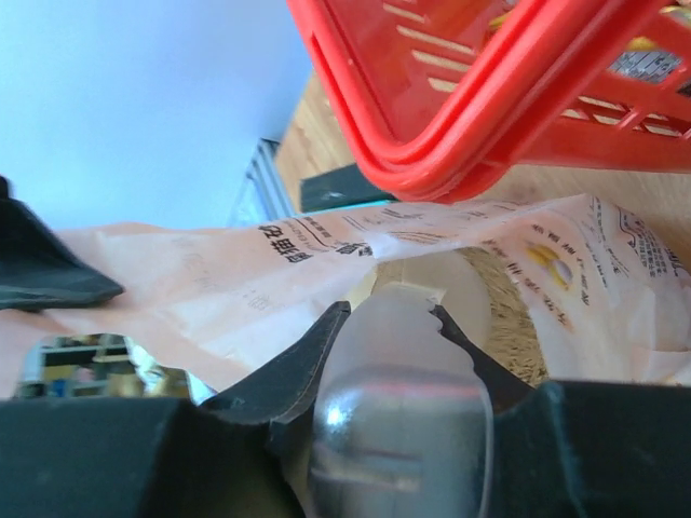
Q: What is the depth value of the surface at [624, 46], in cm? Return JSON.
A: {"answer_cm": 8.4}
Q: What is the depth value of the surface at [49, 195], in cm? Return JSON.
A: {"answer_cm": 74.4}
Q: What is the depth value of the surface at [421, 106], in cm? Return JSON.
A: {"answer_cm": 13.2}
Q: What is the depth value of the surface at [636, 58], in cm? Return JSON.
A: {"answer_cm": 11.6}
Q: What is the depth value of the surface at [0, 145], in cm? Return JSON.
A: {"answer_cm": 66.2}
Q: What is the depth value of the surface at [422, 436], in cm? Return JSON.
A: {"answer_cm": 6.2}
